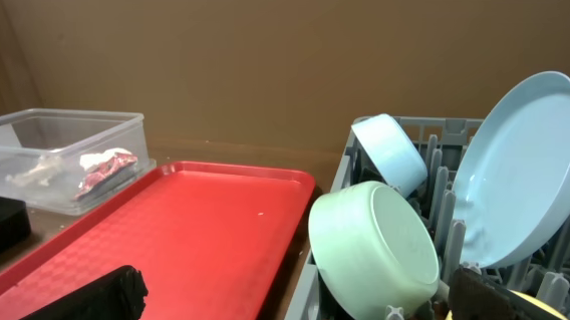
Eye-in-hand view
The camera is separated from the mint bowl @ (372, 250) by 216 mm.
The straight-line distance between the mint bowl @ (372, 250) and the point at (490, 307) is 145 mm.
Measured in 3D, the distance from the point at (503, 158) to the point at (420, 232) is 148 mm.
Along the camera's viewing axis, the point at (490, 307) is 74 mm out.
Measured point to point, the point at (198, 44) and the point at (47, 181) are 365 mm apart.
